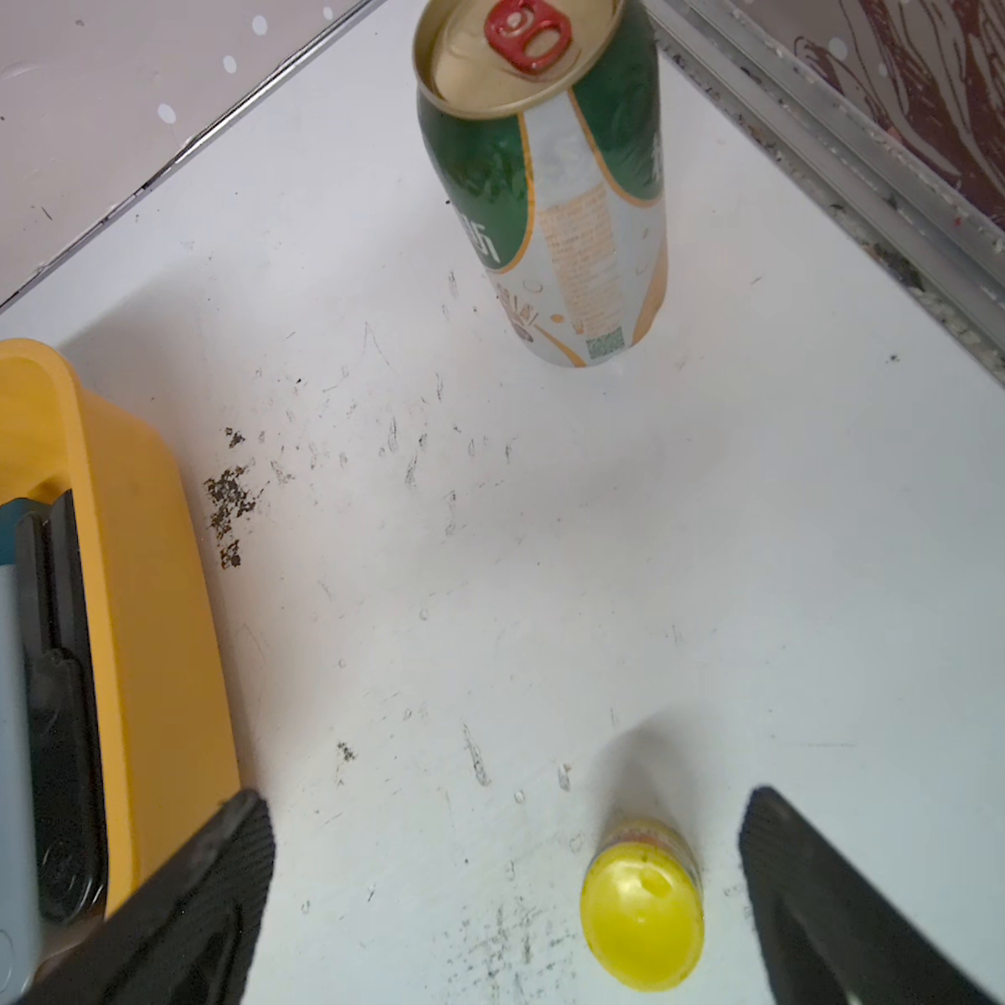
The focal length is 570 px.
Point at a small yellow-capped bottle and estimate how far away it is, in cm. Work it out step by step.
Pixel: (641, 914)
Edge pixels: (580, 905), (703, 905)
Size in the image = 703 - 580 = 123 px
Physical size ≈ 3.3 cm
Depth = focal length × physical size / size in the image = 570 × 3.3 / 123 = 15.3 cm
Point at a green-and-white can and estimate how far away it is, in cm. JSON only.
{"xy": [567, 219], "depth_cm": 15.3}
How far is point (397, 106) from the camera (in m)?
0.308
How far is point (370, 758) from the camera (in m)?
0.220
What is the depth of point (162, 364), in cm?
30.9
